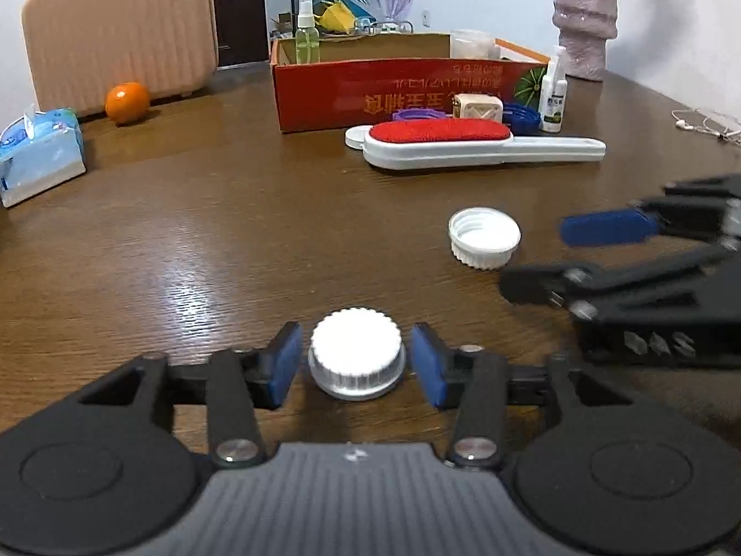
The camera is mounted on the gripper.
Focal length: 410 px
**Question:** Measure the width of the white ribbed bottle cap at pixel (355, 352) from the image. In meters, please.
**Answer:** 0.038 meters

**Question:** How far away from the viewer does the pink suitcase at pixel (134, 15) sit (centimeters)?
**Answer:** 45.4 centimeters

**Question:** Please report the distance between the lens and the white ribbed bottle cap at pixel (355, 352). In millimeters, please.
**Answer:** 152 millimeters

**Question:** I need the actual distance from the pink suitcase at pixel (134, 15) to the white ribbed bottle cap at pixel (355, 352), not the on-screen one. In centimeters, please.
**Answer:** 55.9 centimeters

